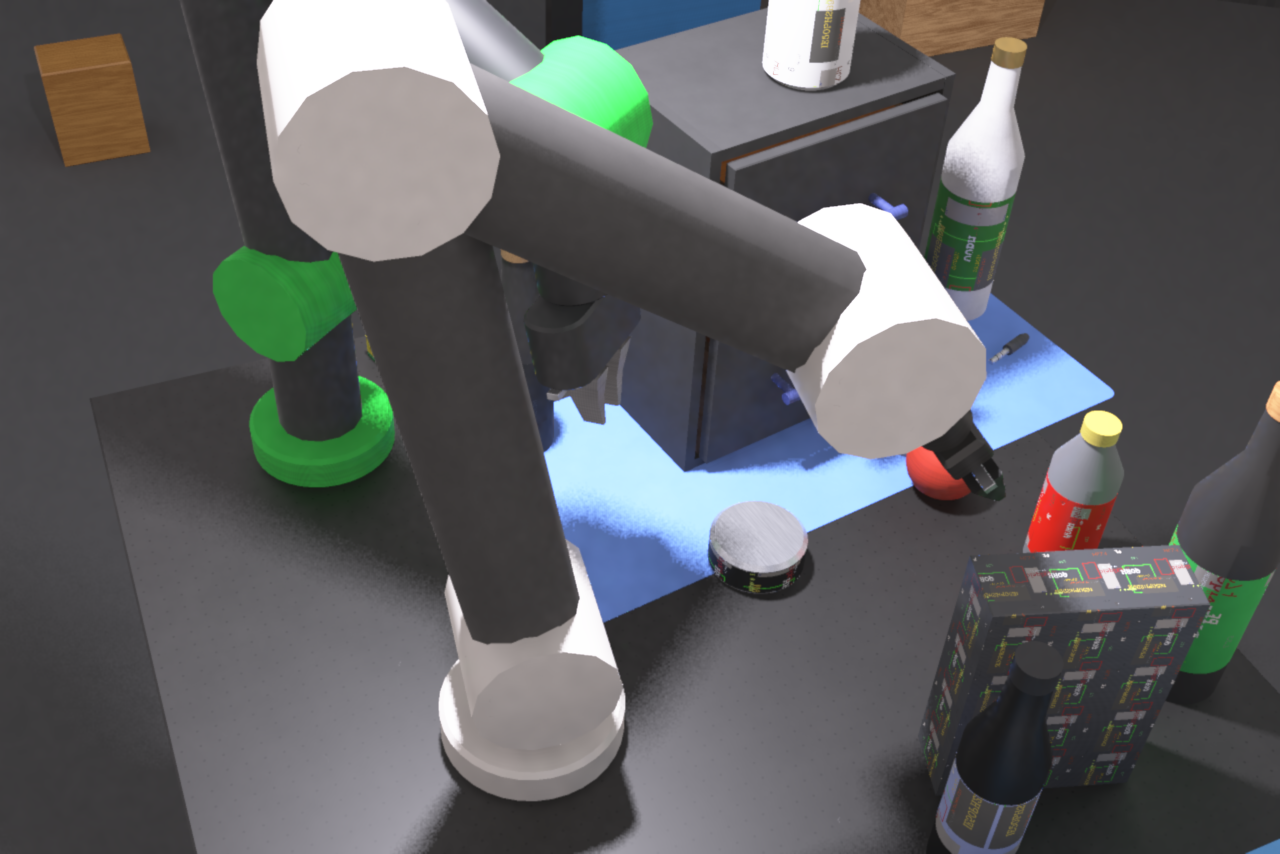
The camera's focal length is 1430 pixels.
The spot at pixel (488, 773) has a depth from the camera of 105 cm.
Taking depth into account, the bottle seen at (1000, 762) and the plug seen at (1010, 347) are 64 cm apart.
In the comparison between the spot at pixel (932, 742) and the plug seen at (1010, 347), the closer to the camera is the spot at pixel (932, 742).
In this image, the spot at pixel (645, 485) is behind the spot at pixel (946, 459) by roughly 34 cm.
The distance from the camera to the bottle seen at (1000, 762) is 93 cm.
The distance from the camera to the can seen at (757, 547) is 122 cm.
The spot at pixel (1030, 286) is at a depth of 306 cm.
The scene depth at the spot at pixel (584, 191) is 75 cm.
